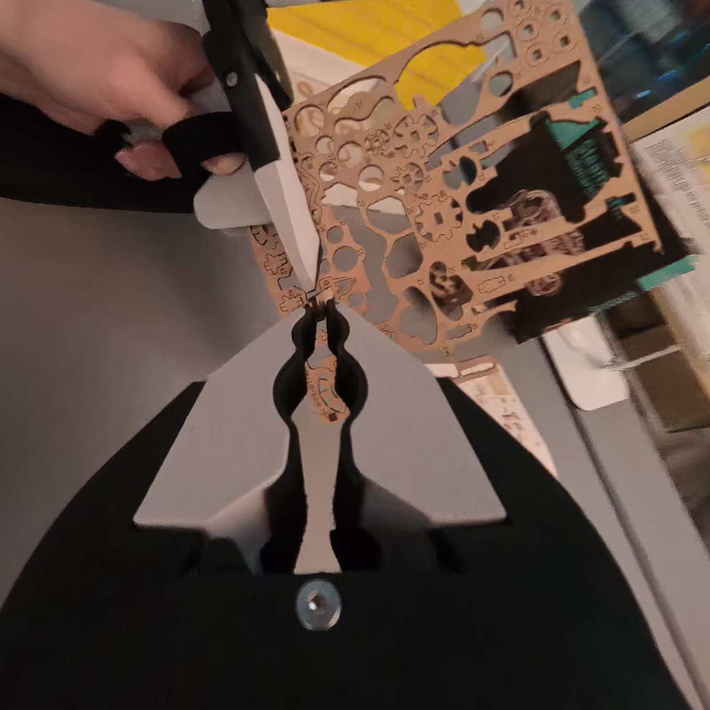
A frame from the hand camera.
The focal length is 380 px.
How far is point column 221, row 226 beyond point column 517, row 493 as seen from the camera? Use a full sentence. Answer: Point column 221, row 226 sits deeper in the scene than point column 517, row 493, by 12.1 centimetres.
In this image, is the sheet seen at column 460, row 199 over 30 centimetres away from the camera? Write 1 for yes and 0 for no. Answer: 0
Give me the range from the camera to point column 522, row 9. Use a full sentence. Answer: Looking through the camera, point column 522, row 9 is about 17.4 centimetres away.
